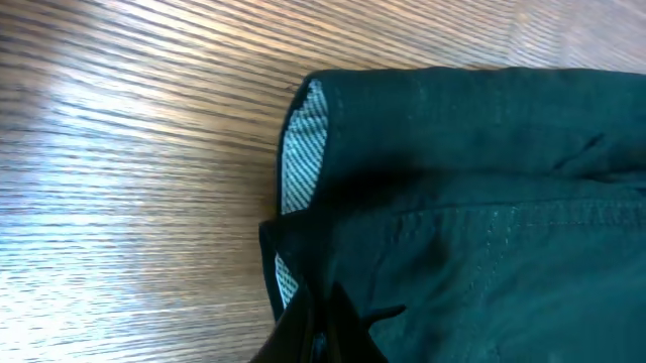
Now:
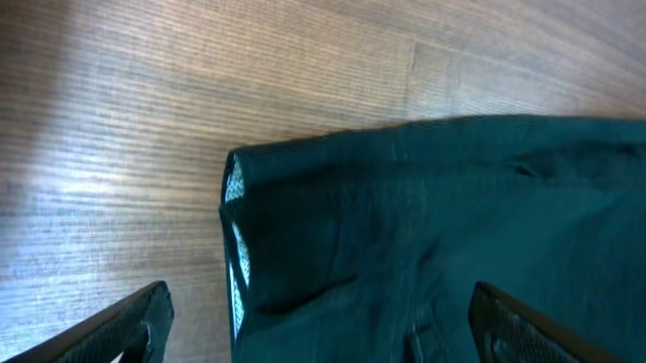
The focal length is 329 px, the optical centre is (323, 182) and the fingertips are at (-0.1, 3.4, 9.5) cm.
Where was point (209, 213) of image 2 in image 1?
[269, 154]
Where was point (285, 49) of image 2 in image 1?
out of view
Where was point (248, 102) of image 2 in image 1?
[328, 15]
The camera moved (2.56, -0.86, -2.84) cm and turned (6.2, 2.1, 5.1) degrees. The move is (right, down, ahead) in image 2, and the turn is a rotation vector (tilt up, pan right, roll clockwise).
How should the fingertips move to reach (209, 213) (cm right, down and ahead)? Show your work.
In image 1: (269, 154)
Lens distortion: small
Corrected for the turn = (269, 154) rotated by (-6.2, -2.1, -5.1) degrees = (256, 195)
Disparity in x = 256 - 209 = 47 px
Pixels from centre = 256 - 323 = -67 px
Depth = (focal length · move right - pixels from centre · move ahead) / disparity = (329 · 2.56 - (-67) · (-2.84)) / 47 = (842.24 - 190.28) / 47 = 651.96 / 47 = 13.9 cm
Right of the camera = (x - centre x) · depth / focal length = (209 - 323) · 13.9 / 329 = -4.8 cm
Down from the camera = (y - centre y) · depth / focal length = (213 - 182) · 13.9 / 329 = 1.3 cm
From the fingertips = (right, down, depth) - fingertips = (-4.8, 1.3, 13.9) - (-0.1, 3.4, 9.5) = (-4.7, -2.1, 4.4) cm
Between the fingers? no
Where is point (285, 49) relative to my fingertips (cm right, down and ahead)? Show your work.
In image 1: out of view, so can't triangulate
Estimated depth ≈ 14.8 cm
Right of the camera = (x - centre x) · depth / focal length = (285 - 323) · 14.8 / 329 = -1.7 cm
Down from the camera = (y - centre y) · depth / focal length = (49 - 182) · 14.8 / 329 = -6.0 cm
From the fingertips = (right, down, depth) - fingertips = (-1.7, -6.0, 14.8) - (-0.1, 3.4, 9.5) = (-1.6, -9.4, 5.3) cm
Between the fingers? no
